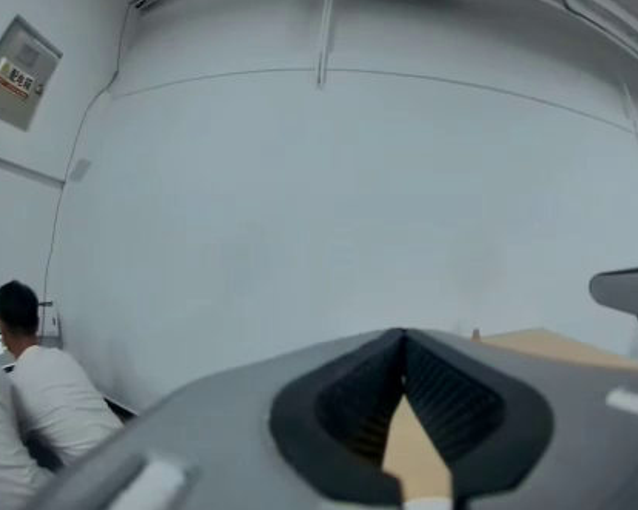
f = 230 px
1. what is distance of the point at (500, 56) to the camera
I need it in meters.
Approximately 0.800 m.
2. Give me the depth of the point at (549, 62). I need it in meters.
Approximately 0.718 m.
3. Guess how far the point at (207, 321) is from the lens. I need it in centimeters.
Approximately 106.7 cm.
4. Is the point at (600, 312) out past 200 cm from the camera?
No.
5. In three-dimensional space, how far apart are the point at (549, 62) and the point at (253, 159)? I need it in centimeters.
Approximately 201.6 cm.
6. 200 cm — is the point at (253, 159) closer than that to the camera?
Yes.
